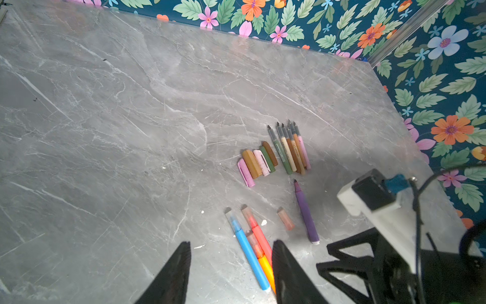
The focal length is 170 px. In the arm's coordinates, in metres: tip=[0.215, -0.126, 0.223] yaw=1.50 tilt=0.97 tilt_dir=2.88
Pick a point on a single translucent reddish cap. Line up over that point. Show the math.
Single translucent reddish cap: at (285, 218)
Spot straight below the gripper: (195, 250)
Gap right in the image ≈ 0.169 m
Gap up in the image ≈ 0.050 m
Image right, in the arm's axes = (cos(yaw), sin(yaw)) = (cos(1.50), sin(1.50)) = (0.071, 0.997)
Image up, in the arm's axes = (-sin(yaw), cos(yaw)) = (-0.997, 0.071)
Move = gap right × image right + gap up × image up = 0.169 × (0.071, 0.997) + 0.050 × (-0.997, 0.071) = (-0.038, 0.172) m
Goal = tip + move = (0.215, -0.126) + (-0.038, 0.172) = (0.177, 0.046) m
Distance to move = √((-0.038)² + 0.172²) = 0.176 m
Lined up to begin with (within 0.02 m)? 0.176 ≥ 0.02, so no
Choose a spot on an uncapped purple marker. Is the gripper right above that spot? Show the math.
Uncapped purple marker: at (305, 210)
Spot straight below the gripper: (195, 250)
Gap right in the image ≈ 0.217 m
Gap up in the image ≈ 0.067 m
Image right, in the arm's axes = (cos(yaw), sin(yaw)) = (cos(1.50), sin(1.50)) = (0.071, 0.997)
Image up, in the arm's axes = (-sin(yaw), cos(yaw)) = (-0.997, 0.071)
Move = gap right × image right + gap up × image up = 0.217 × (0.071, 0.997) + 0.067 × (-0.997, 0.071) = (-0.051, 0.221) m
Goal = tip + move = (0.215, -0.126) + (-0.051, 0.221) = (0.164, 0.095) m
Distance to move = √((-0.051)² + 0.221²) = 0.227 m
Lined up (within 0.02 m)? 0.227 ≥ 0.02, so no
